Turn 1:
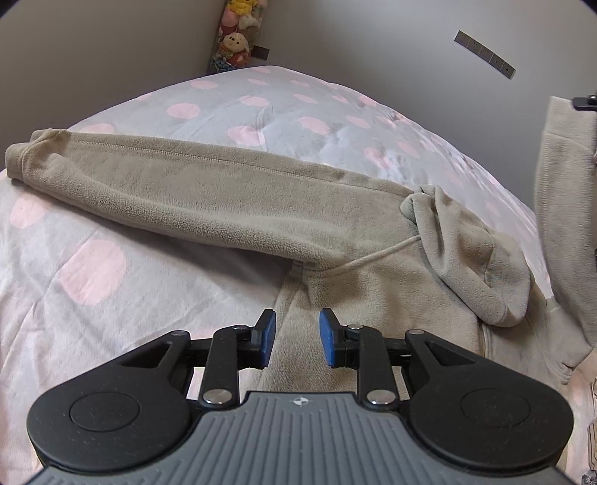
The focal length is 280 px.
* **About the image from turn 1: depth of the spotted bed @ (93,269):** 207 mm
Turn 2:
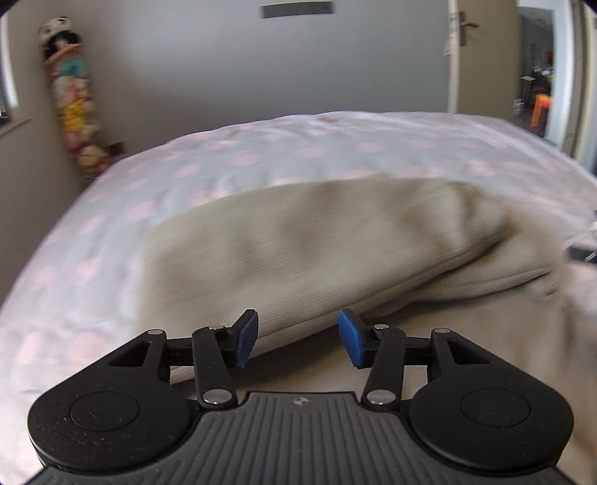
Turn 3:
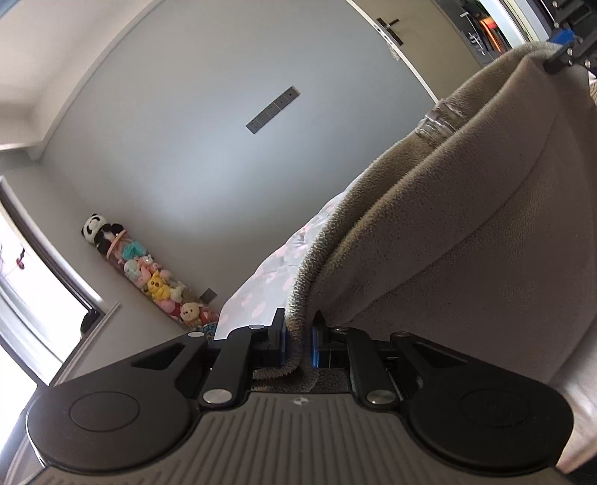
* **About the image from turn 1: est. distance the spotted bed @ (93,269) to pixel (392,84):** 1790 mm
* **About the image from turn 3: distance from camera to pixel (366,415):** 54 mm
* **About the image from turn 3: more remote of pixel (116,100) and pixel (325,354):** Pixel (116,100)
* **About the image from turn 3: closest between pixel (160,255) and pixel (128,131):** Pixel (128,131)
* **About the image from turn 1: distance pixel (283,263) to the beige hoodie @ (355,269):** 73 mm
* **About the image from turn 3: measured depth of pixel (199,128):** 1703 mm
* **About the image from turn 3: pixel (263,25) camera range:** 1467 mm
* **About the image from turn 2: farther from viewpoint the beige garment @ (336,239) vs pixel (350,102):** Pixel (350,102)
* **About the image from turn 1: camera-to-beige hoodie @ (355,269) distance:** 271 mm
